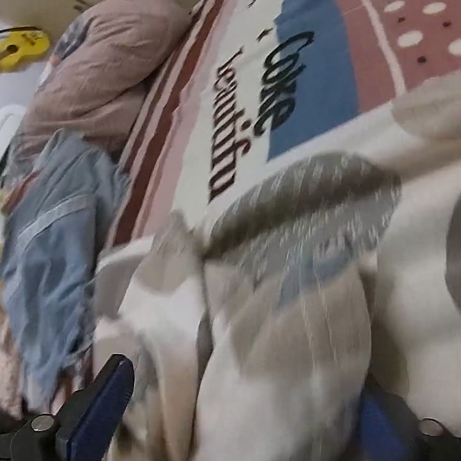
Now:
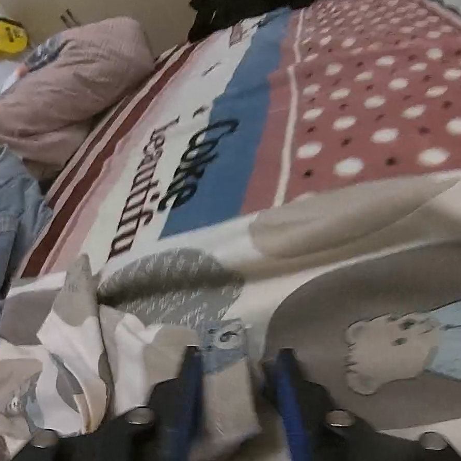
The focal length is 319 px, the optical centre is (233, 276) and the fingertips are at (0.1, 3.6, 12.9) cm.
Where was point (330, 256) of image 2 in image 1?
out of view
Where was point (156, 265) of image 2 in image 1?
[285, 182]
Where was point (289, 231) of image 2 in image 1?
[445, 109]
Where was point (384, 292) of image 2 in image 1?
out of view
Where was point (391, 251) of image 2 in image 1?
out of view
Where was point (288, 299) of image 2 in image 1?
out of view
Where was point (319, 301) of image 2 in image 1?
out of view
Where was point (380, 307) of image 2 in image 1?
out of view
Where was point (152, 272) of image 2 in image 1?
[280, 193]
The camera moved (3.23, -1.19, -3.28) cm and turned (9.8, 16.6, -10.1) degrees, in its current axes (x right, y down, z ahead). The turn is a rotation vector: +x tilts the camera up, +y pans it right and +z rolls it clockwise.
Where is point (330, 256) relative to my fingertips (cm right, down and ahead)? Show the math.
Same point in image 1: out of view, so can't triangulate
Estimated depth ≈ 14.0 cm
Right of the camera = (x − centre x) × depth / focal length = (330 − 233) × 14.0 / 319 = 4.3 cm
Down from the camera = (y − centre y) × depth / focal length = (256 − 276) × 14.0 / 319 = -0.9 cm
Offset = (right, down, depth) − fingertips = (4.3, -0.9, 14.0) − (0.1, 3.6, 12.9) = (4.2, -4.5, 1.1) cm
Between the fingers? no
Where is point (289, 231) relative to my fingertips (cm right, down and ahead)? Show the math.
Same point in image 1: (445, 109)
Lens distortion: too large to triangulate
Estimated depth ≈ 15.1 cm
Right of the camera = (x − centre x) × depth / focal length = (289 − 233) × 15.1 / 319 = 2.7 cm
Down from the camera = (y − centre y) × depth / focal length = (231 − 276) × 15.1 / 319 = -2.1 cm
Offset = (right, down, depth) − fingertips = (2.7, -2.1, 15.1) − (0.1, 3.6, 12.9) = (2.6, -5.7, 2.2) cm
Between the fingers? no
